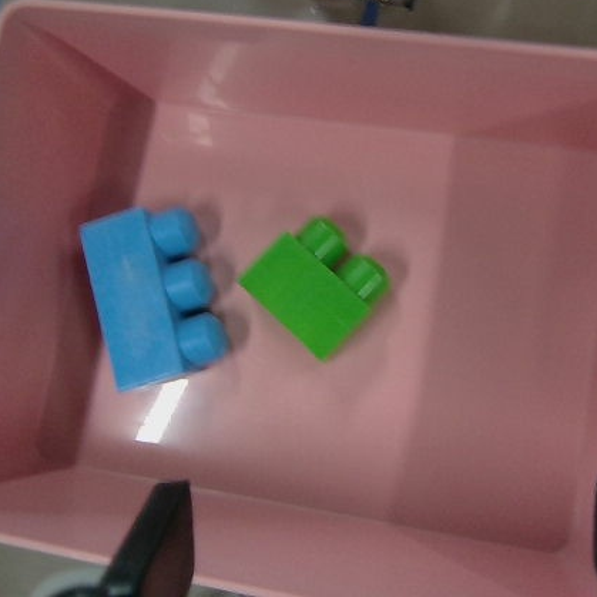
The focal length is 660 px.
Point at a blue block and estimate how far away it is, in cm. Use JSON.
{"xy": [153, 291], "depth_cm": 35.7}
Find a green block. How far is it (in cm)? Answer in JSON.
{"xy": [319, 298], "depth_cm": 34.7}
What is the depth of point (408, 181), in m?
0.385
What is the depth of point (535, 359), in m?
0.363
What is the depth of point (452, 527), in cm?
35.7
